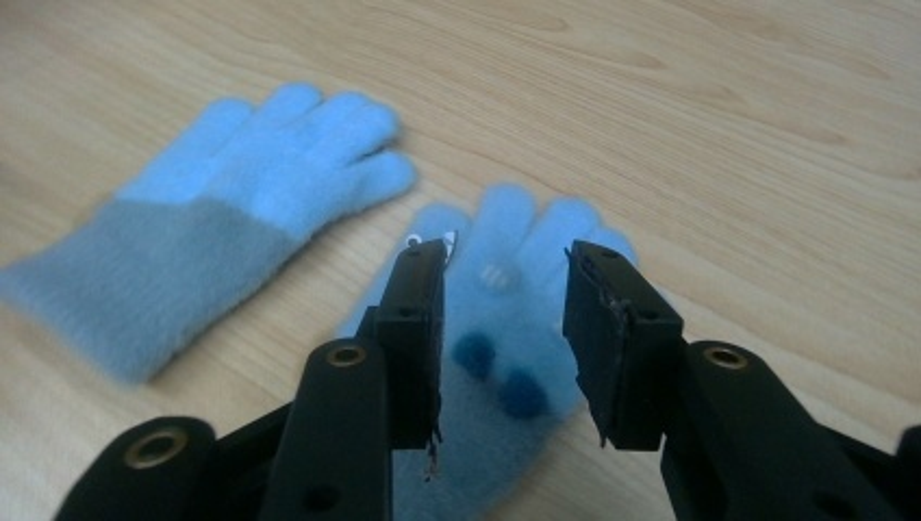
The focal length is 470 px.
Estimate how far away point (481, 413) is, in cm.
14.0
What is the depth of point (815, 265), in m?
0.172
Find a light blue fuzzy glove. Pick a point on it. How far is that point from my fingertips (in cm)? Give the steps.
Where the fingertips would meet: at (497, 287), depth ~ 11.2 cm
Light blue fuzzy glove: at (270, 168), depth ~ 16.3 cm
Forward = object depth - fingertip depth = 16.3 - 11.2 = 5.1 cm
Right of the fingertips ~ -7.4 cm
Down from the fingertips ~ -3.8 cm
Total distance = sqrt(forward**2 + right**2 + down**2) = sqrt(5.1**2 + (-7.4)**2 + (-3.8)**2) = 9.8 cm
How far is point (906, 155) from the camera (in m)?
0.202
